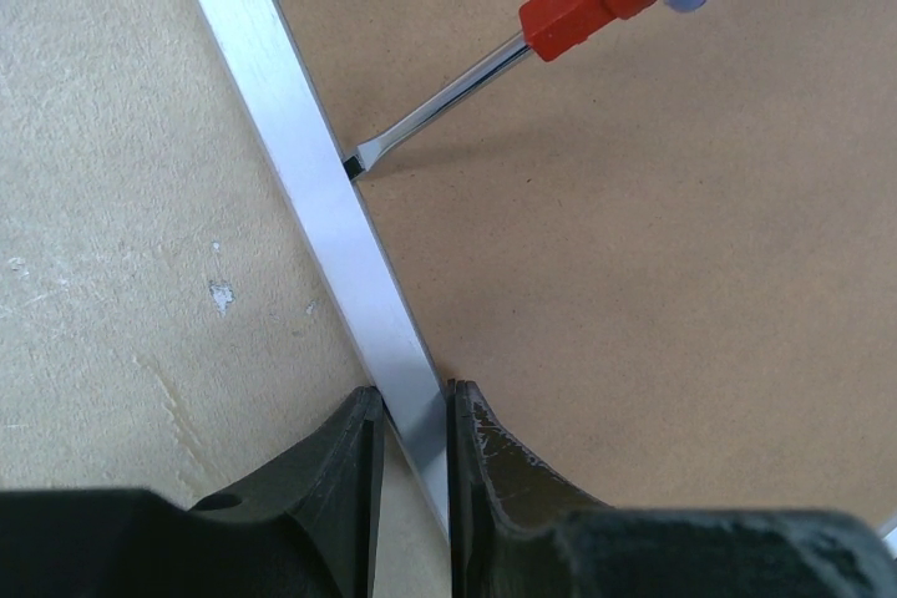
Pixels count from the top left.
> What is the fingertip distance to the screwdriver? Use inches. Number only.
3.7
